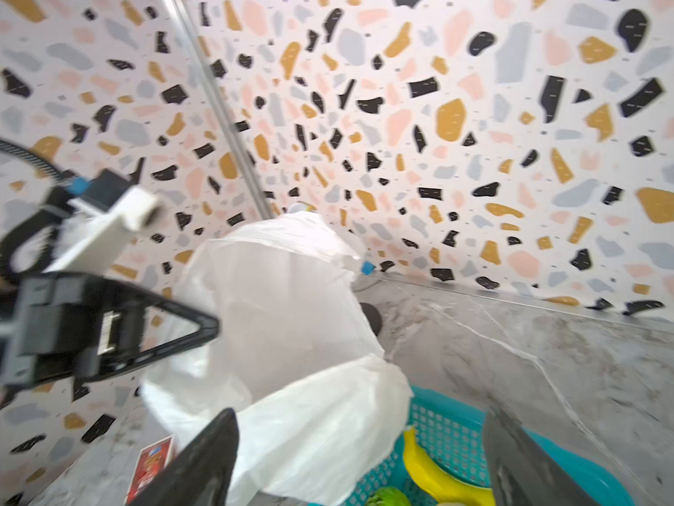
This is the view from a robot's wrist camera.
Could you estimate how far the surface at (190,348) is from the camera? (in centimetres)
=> Roughly 25 cm.
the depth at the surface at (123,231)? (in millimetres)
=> Roughly 253 mm.
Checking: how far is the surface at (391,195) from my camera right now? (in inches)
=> Roughly 25 in.
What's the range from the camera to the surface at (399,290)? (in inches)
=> Roughly 27 in.
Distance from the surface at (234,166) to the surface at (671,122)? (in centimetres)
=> Roughly 87 cm.
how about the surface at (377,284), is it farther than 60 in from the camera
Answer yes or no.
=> No.
